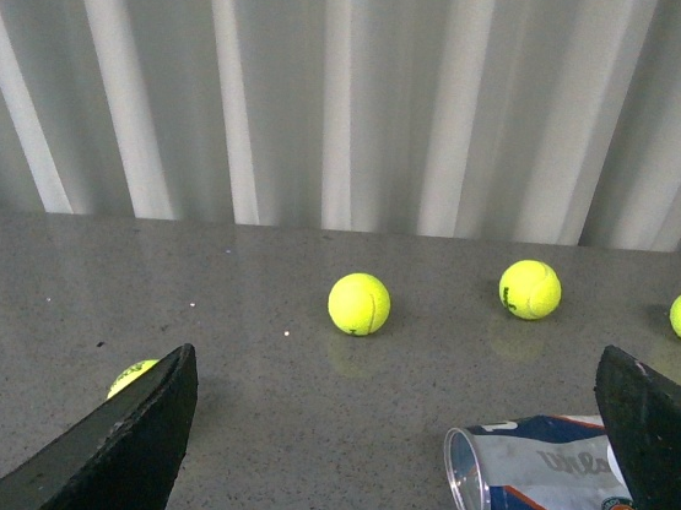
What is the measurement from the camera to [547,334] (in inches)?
21.79

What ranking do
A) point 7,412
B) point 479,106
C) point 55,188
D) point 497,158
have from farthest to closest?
point 55,188
point 497,158
point 479,106
point 7,412

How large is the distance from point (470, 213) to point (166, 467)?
0.687 meters

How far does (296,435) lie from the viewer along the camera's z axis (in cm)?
41.9

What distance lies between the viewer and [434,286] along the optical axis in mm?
632

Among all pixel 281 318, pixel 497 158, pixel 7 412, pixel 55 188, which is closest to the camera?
pixel 7 412

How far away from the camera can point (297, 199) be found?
751 mm

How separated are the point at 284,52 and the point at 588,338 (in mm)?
510

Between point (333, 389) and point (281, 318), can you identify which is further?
point (281, 318)

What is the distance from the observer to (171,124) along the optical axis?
0.695 metres

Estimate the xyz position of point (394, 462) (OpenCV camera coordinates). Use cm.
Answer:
(4.4, 17.0, 39.6)

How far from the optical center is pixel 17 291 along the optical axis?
1.947ft

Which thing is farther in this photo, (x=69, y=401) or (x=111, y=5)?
(x=111, y=5)

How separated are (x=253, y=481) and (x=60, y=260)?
447 millimetres

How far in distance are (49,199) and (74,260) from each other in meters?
0.180

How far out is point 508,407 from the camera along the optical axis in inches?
17.82

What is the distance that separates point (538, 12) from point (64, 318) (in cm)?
66.2

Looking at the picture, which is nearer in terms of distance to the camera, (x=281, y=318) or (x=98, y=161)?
(x=281, y=318)

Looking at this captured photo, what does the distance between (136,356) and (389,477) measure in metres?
0.281

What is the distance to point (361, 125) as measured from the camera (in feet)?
2.155

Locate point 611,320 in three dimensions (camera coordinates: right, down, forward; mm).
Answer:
(327, 79, 580)

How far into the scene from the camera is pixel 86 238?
27.93 inches

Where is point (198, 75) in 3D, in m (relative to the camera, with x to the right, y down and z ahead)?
(-0.191, -0.241, 0.661)
